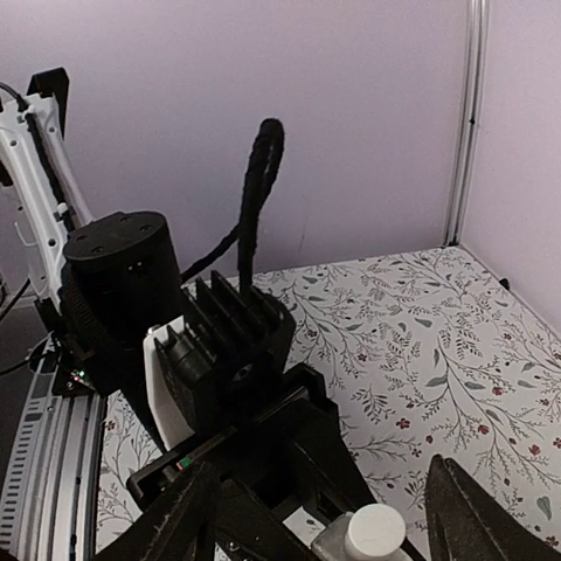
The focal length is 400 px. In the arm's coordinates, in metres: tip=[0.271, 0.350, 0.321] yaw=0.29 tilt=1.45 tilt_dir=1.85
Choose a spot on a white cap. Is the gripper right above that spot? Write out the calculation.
White cap: at (376, 531)
Spot straight below the gripper: (318, 539)
Gap right in the image ≈ 0.015 m
Gap up in the image ≈ -0.010 m (measured parallel to the ground, though from here the point appears above the landing spot)
Image right, in the arm's axes = (cos(yaw), sin(yaw)) = (cos(0.29), sin(0.29)) = (0.958, 0.286)
Image up, in the arm's axes = (-sin(yaw), cos(yaw)) = (-0.286, 0.958)
Move = gap right · image right + gap up · image up = 0.015 · (0.958, 0.286) + (-0.010) · (-0.286, 0.958) = (0.017, -0.005) m
New position = tip + move = (0.271, 0.350) + (0.017, -0.005) = (0.288, 0.345) m
Distance to move = √(0.017² + (-0.005)²) = 0.018 m
Lined up (within 0.02 m)? 0.018 < 0.02, so yes
